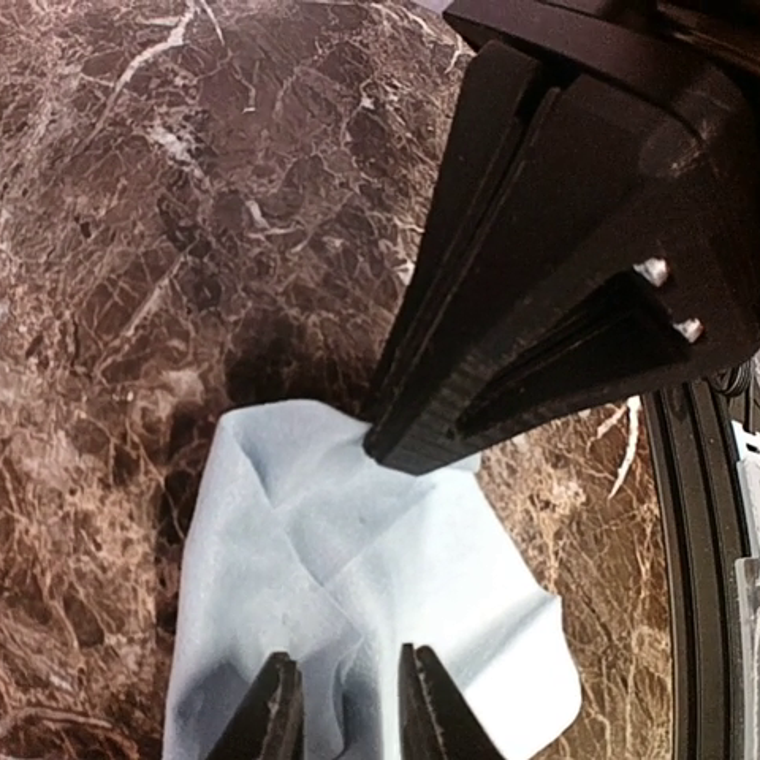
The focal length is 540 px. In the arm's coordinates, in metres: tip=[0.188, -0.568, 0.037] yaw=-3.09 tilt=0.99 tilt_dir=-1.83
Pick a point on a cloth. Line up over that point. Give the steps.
Cloth: pixel (330, 558)
Going straight down, the gripper lands at: (314, 667)
Error right in the image ≈ 0.001 m
Error up in the image ≈ 0.025 m
Image right, in the arm's axes = (cos(yaw), sin(yaw)) = (cos(-3.09), sin(-3.09)) = (-0.999, -0.052)
Image up, in the arm's axes = (-sin(yaw), cos(yaw)) = (0.052, -0.999)
Move = error right * image right + error up * image up = 0.001 * (-0.999, -0.052) + 0.025 * (0.052, -0.999) = (0.000, -0.025) m
Goal = tip + move = (0.188, -0.568) + (0.000, -0.025) = (0.188, -0.593) m
Length of the move = sqrt(0.000^2 + (-0.025)^2) = 0.025 m
Lined up before moving (within 0.02 m)? 0.025 >= 0.02, so no
